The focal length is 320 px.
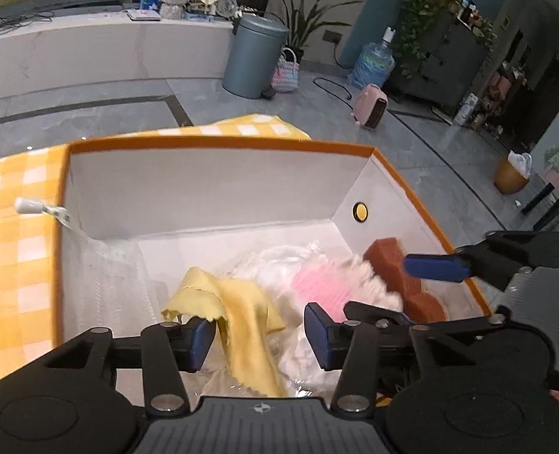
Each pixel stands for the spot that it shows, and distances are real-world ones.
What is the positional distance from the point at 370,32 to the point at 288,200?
2.267 meters

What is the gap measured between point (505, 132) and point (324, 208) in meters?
5.073

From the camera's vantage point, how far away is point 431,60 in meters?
2.051

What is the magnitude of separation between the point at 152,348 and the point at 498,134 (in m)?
4.899

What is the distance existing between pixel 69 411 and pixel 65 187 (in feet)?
0.591

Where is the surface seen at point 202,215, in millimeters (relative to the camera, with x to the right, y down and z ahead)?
(-71, -11, 289)

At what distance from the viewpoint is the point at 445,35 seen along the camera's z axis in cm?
187.5

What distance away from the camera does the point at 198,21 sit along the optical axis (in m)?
1.239

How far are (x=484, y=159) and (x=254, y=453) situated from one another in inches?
117.01

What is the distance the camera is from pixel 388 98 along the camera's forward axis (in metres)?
2.277

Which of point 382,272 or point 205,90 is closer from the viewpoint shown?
point 382,272

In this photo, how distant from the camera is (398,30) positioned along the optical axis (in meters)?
1.940

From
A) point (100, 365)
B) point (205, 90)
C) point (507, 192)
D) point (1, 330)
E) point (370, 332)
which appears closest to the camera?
point (100, 365)

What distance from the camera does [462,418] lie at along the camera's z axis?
47 millimetres

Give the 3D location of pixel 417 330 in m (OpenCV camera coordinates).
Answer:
(0.045, 0.033, 0.091)

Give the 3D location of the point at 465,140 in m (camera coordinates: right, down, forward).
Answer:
(1.669, -0.772, 2.408)

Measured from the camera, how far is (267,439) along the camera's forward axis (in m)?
0.050

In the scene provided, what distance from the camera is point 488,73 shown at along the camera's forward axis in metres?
2.950

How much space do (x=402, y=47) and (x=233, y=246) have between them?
7.879ft

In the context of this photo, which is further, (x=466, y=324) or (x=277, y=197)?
(x=277, y=197)

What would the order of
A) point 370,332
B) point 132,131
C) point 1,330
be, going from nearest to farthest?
point 370,332 → point 1,330 → point 132,131

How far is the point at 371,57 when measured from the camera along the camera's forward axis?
194.7 centimetres

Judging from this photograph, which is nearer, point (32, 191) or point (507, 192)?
point (32, 191)
